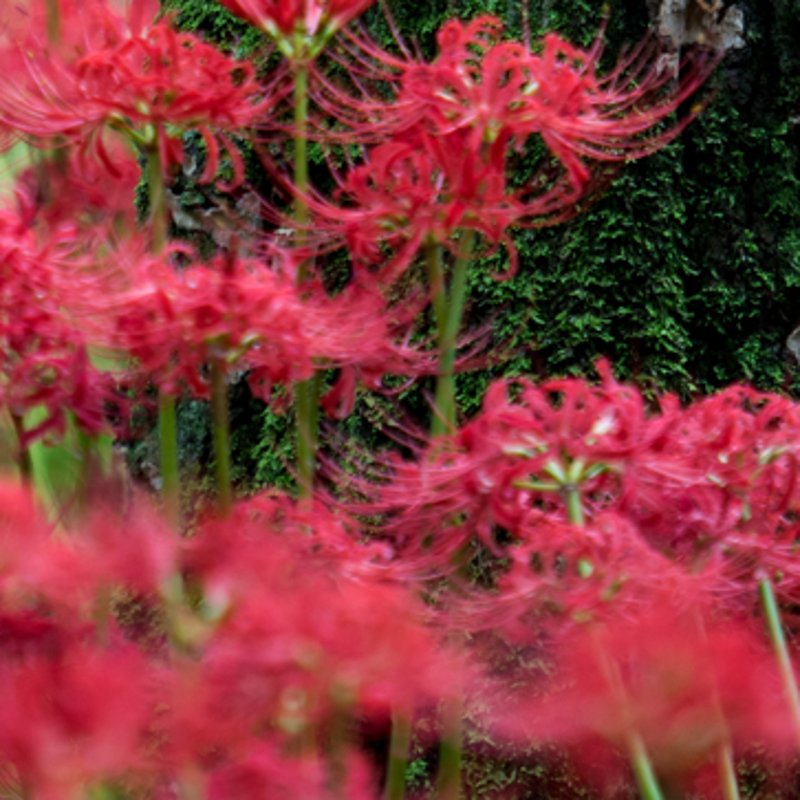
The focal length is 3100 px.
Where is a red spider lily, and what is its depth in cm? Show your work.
Location: (512, 100)
Edge pixels: (318, 87), (684, 117)
Apparent size = √((684 - 318)² + (117 - 87)²) = 367 px
Physical size ≈ 13.8 cm
Distance = focal length · physical size / apparent size = 3100 · 13.8 / 367 = 116.6 cm
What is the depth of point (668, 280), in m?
1.345
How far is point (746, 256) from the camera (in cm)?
135.8
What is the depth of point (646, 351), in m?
1.347
